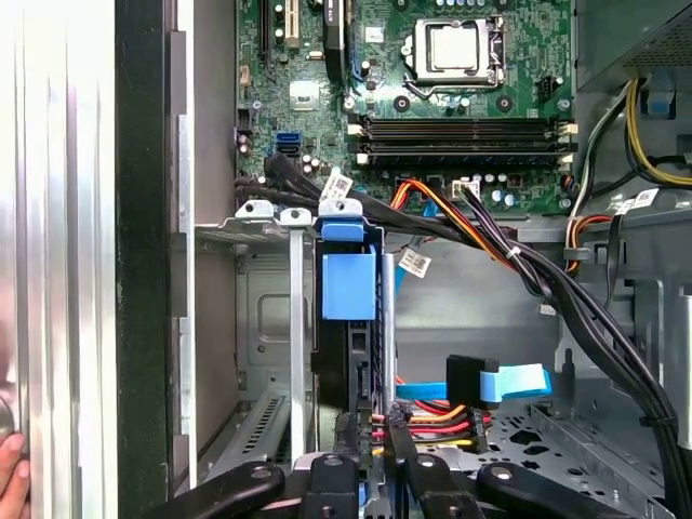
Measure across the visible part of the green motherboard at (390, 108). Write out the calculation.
Real size ≈ 24.0 cm
Endpoints: (240, 108), (571, 108)
Size in the image = 571 - 240 = 331 px
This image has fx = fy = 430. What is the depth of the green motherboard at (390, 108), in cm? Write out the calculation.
Distance = focal length × real size / size in the image = 430 × 24.0 / 331 = 31.2 cm
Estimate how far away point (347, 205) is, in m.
0.170
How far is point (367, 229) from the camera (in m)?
0.178
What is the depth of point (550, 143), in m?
0.303
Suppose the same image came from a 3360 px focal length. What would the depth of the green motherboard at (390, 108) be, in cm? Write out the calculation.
Distance = focal length × real size / size in the image = 3360 × 24.0 / 331 = 243.6 cm
